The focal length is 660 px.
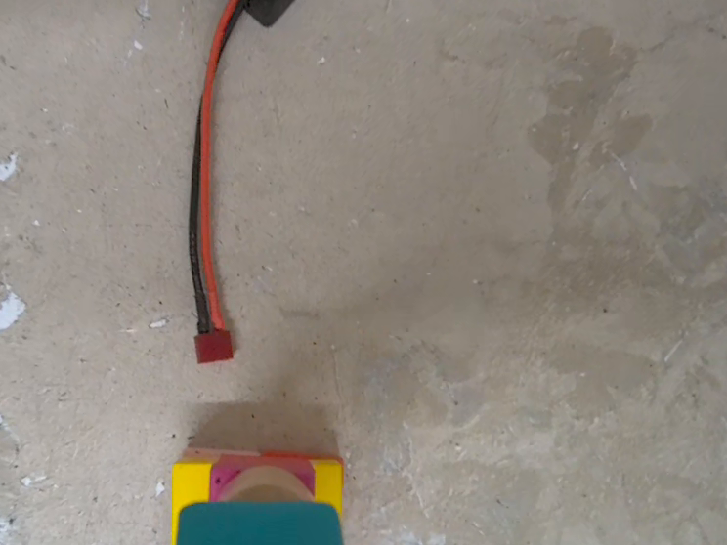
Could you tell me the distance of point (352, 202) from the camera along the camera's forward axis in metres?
0.272

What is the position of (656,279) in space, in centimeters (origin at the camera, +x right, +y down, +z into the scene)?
(10.9, 0.3, 28.5)

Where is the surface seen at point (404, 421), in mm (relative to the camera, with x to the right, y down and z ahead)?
(13, 54, 261)

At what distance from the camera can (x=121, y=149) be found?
0.261 meters

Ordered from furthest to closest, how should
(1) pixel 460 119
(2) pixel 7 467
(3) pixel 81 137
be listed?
(1) pixel 460 119
(3) pixel 81 137
(2) pixel 7 467

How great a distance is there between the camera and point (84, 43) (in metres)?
0.266

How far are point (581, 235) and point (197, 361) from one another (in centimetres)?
15.8

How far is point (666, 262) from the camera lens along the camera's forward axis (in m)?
0.287

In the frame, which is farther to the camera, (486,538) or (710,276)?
(710,276)

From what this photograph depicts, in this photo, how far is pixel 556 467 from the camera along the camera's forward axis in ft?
0.877

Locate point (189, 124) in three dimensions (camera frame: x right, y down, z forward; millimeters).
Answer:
(-74, -58, 267)

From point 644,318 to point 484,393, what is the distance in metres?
0.068

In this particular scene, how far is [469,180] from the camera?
28.1cm

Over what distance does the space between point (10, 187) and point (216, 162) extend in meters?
0.086

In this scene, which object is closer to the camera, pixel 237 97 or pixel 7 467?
pixel 7 467

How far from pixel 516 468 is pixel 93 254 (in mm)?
182

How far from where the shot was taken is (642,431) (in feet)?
0.901

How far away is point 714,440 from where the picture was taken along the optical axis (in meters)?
0.278

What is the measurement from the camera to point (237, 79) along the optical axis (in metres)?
0.274

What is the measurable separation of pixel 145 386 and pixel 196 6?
0.152m

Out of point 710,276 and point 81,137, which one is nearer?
point 81,137

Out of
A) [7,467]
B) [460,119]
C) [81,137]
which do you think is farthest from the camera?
[460,119]

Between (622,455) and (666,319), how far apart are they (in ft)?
0.171
